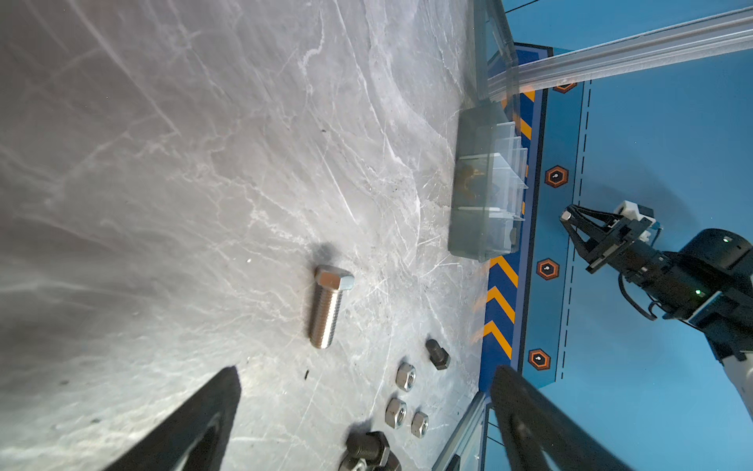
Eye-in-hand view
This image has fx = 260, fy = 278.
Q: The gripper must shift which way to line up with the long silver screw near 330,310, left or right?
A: left
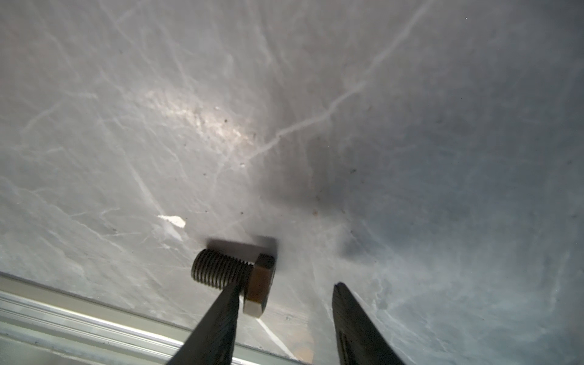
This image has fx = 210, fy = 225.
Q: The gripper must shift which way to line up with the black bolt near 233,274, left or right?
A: left
